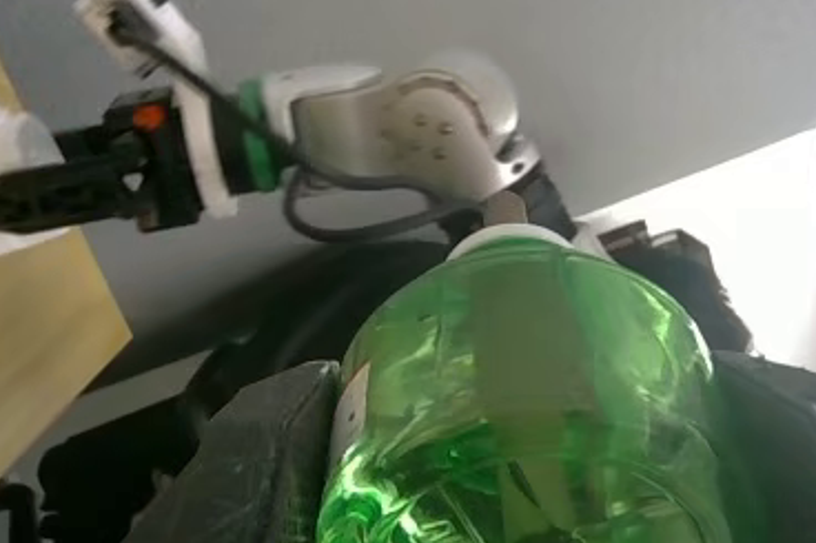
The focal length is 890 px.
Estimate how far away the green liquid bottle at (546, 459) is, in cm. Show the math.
Actual size ~ 3.5 cm
Endpoints: (326, 487), (713, 438)
Size in the image = sqrt((713 - 326)**2 + (487 - 438)**2) = 390 px
Distance = focal length * actual size / size in the image = 890 * 3.5 / 390 = 8.0 cm
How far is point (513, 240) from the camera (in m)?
0.112
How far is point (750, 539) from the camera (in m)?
0.082
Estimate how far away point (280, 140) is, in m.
0.405
